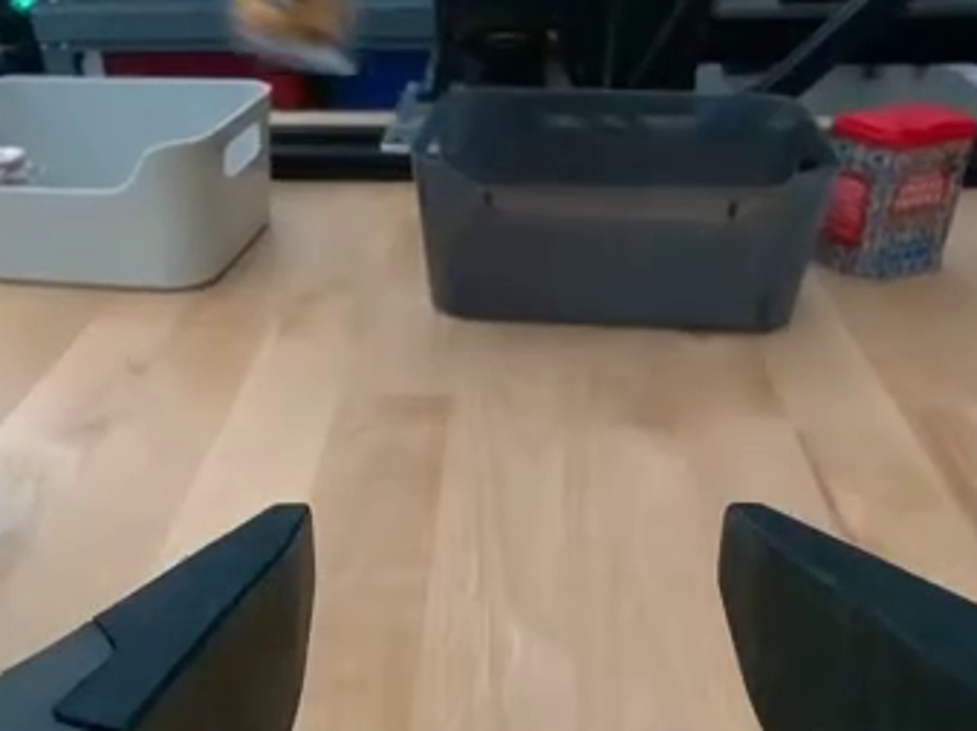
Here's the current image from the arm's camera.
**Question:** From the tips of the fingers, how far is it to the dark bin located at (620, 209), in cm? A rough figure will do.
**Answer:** 34 centimeters

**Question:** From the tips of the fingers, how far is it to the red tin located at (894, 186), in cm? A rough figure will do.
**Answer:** 44 centimeters

